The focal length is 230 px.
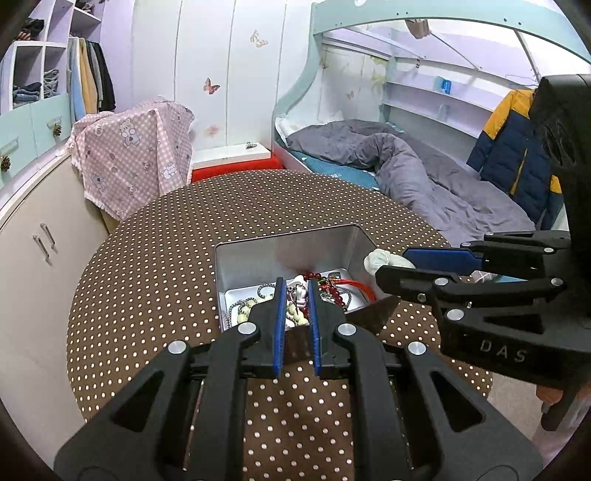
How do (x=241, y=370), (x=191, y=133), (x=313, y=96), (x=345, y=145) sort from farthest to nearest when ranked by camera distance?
(x=313, y=96) > (x=191, y=133) > (x=345, y=145) > (x=241, y=370)

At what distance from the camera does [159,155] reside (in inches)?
31.95

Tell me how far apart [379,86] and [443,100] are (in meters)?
0.704

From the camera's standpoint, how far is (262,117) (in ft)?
5.298

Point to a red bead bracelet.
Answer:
(325, 281)

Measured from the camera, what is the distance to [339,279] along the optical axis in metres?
0.236

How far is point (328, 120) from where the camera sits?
182.3 cm

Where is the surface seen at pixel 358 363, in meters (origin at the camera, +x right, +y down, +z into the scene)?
(0.019, 0.042, 0.060)

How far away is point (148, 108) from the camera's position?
2.485ft

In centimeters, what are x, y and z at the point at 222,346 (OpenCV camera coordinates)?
(-2.5, 4.0, 6.7)

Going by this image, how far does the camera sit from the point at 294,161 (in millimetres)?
1431

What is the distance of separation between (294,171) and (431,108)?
1697mm

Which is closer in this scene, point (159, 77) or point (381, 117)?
point (159, 77)

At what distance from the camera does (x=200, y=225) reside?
12.38 inches

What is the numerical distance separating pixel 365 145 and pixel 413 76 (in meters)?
1.130

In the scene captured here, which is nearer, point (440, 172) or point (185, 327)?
point (185, 327)

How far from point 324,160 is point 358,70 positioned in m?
1.112

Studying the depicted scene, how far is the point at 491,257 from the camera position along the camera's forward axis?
105 mm
